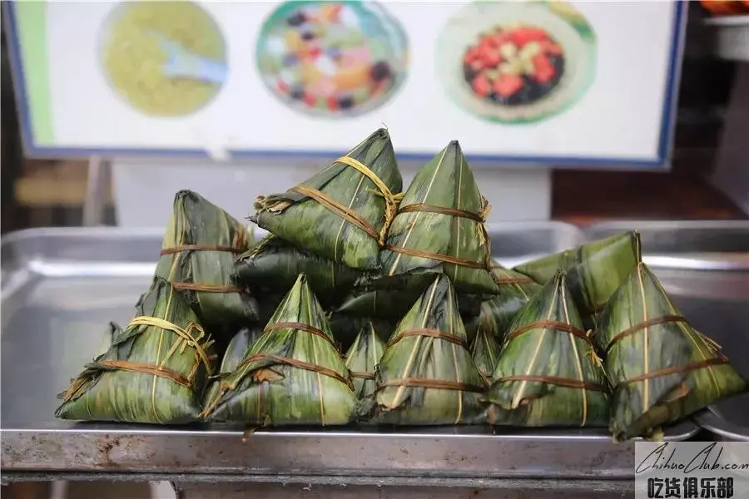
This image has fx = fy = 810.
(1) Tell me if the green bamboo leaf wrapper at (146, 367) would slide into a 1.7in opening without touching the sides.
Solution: no
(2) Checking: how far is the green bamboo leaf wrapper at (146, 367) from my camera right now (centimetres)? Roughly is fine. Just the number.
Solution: 44
